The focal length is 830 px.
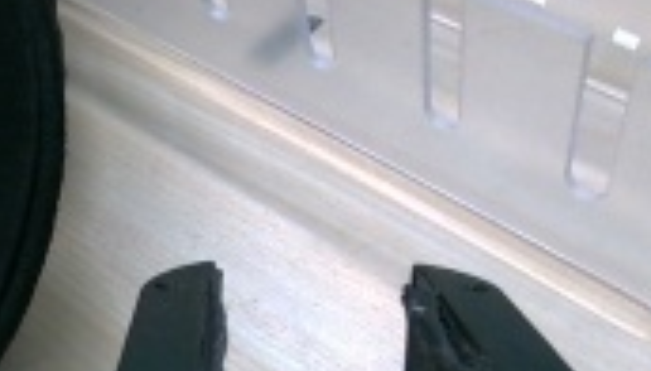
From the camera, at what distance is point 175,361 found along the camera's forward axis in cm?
7.8

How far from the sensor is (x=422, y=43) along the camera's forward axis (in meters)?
0.203

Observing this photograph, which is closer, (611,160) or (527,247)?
(611,160)

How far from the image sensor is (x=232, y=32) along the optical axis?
0.815ft

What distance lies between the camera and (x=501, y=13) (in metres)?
0.182

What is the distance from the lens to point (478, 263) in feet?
0.719

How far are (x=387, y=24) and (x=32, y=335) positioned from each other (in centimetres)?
12.0

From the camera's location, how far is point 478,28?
7.42 inches

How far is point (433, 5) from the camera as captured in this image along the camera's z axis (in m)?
0.193

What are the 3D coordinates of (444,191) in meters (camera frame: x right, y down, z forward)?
(0.032, 0.002, 0.232)

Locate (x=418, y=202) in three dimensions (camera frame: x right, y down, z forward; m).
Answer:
(0.025, 0.005, 0.233)

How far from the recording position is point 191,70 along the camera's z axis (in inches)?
10.77

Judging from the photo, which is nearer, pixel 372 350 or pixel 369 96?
pixel 372 350

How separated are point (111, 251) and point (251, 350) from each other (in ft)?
0.170

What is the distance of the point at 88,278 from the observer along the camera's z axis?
0.219m

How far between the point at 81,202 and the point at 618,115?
14.5cm

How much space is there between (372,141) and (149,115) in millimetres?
73

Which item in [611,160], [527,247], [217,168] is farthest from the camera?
[217,168]

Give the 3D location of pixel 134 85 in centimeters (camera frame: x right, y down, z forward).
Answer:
(-6.3, -3.3, 27.1)

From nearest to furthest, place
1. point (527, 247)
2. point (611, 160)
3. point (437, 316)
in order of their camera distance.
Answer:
point (437, 316), point (611, 160), point (527, 247)

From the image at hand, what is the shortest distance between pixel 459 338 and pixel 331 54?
0.147m

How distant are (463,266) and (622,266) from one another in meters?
0.038

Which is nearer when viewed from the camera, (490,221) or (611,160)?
(611,160)
